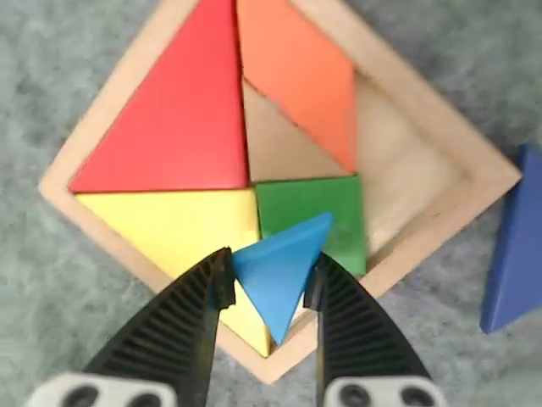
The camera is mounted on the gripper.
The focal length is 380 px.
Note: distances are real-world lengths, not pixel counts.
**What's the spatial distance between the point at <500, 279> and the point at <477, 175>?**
approximately 3.9 cm

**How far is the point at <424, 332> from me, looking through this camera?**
approximately 15.0 cm

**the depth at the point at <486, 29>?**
approximately 11.8 cm

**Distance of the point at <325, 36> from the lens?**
approximately 11.9 cm

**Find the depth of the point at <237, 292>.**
approximately 15.1 cm

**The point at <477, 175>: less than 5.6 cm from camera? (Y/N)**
N

